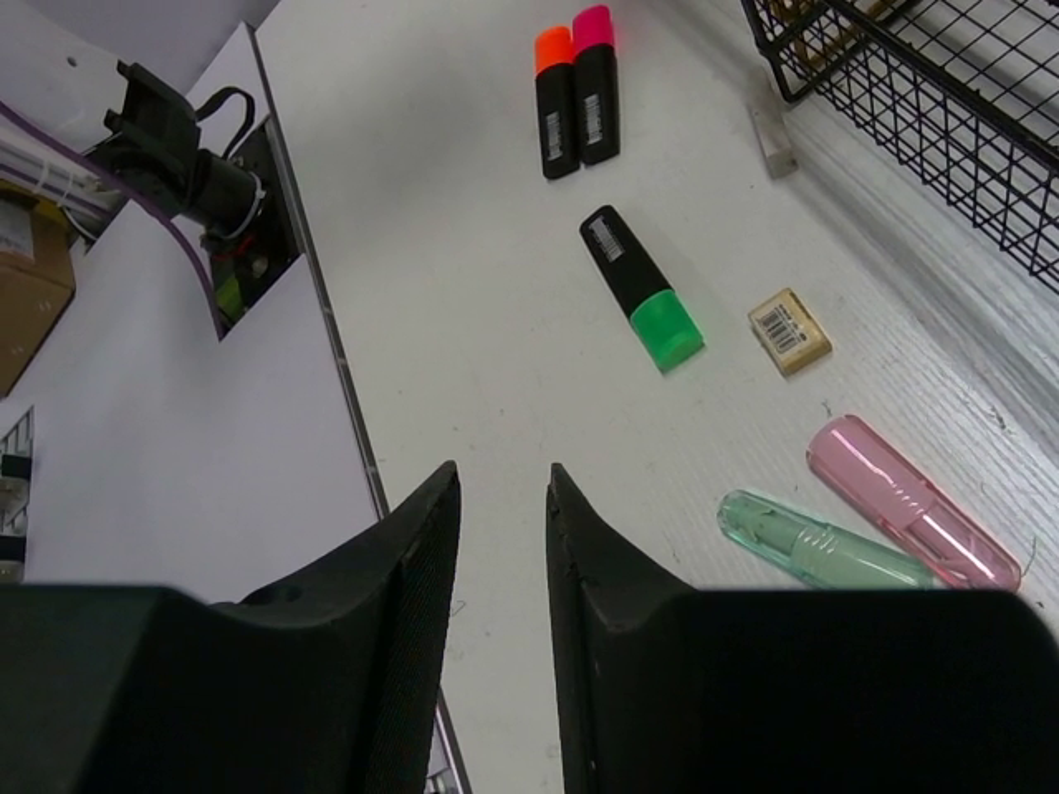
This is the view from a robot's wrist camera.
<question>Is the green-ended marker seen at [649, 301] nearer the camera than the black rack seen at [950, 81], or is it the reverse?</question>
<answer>Closer: the black rack</answer>
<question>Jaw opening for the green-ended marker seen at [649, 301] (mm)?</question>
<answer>26 mm, roughly.</answer>
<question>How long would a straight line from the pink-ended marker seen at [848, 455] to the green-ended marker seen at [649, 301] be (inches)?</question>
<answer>~4.7 in</answer>
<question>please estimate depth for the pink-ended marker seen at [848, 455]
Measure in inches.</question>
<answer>Maybe 10.2 in.</answer>
